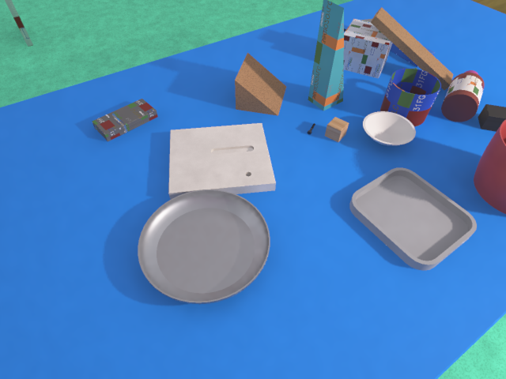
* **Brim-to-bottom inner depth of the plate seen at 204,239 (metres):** 0.019
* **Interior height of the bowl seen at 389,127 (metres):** 0.025
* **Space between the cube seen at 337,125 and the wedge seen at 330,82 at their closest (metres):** 0.052
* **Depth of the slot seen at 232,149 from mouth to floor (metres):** 0.005
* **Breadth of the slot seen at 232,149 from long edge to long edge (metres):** 0.014
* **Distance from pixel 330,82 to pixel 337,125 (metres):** 0.085
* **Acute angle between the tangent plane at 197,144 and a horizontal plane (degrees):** 0
